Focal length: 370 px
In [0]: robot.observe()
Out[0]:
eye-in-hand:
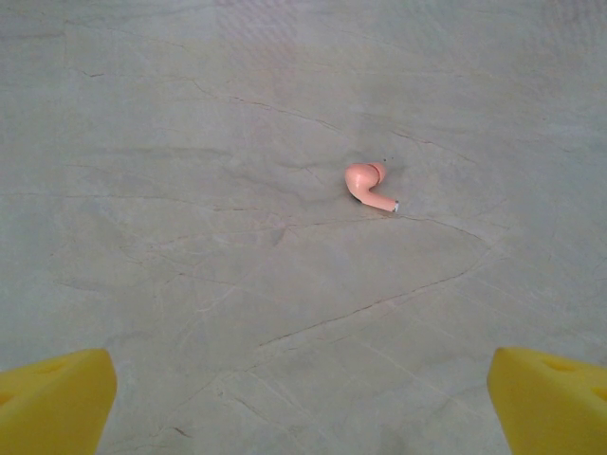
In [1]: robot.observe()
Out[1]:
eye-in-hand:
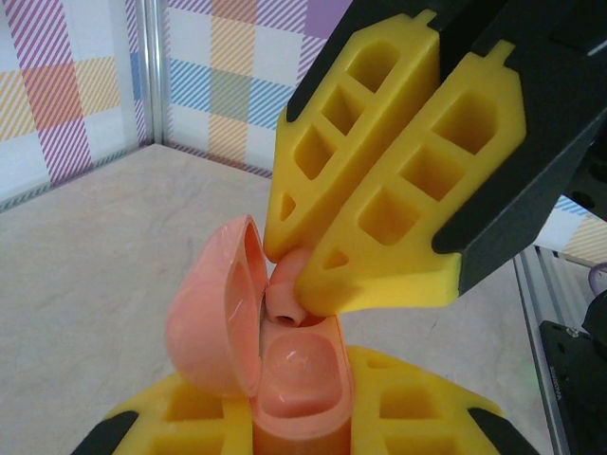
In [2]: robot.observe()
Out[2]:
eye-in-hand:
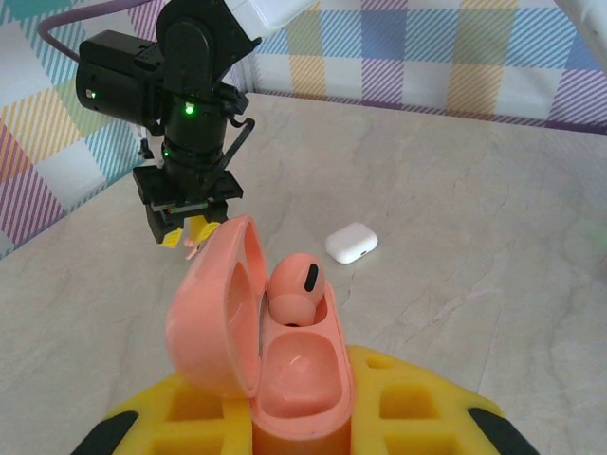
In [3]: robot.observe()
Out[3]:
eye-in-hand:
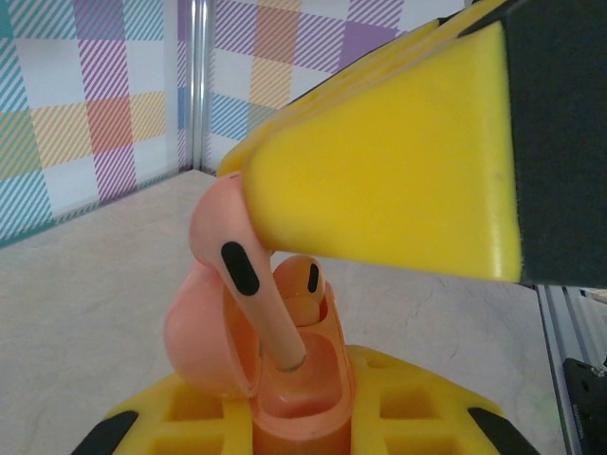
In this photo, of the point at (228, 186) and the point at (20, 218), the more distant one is the point at (20, 218).
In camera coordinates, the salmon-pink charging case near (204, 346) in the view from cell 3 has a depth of 0.06 metres.
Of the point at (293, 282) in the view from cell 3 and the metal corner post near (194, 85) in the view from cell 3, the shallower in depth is the point at (293, 282) in the view from cell 3.
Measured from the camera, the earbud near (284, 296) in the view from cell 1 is 0.09 metres away.
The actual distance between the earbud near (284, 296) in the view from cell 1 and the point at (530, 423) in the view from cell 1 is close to 0.40 metres.
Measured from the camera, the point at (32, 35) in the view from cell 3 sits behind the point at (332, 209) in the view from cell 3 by 0.43 metres.
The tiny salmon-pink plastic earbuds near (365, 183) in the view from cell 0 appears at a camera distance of 0.19 metres.
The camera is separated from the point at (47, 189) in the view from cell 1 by 0.60 metres.
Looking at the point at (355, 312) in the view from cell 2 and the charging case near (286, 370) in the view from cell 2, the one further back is the point at (355, 312) in the view from cell 2.
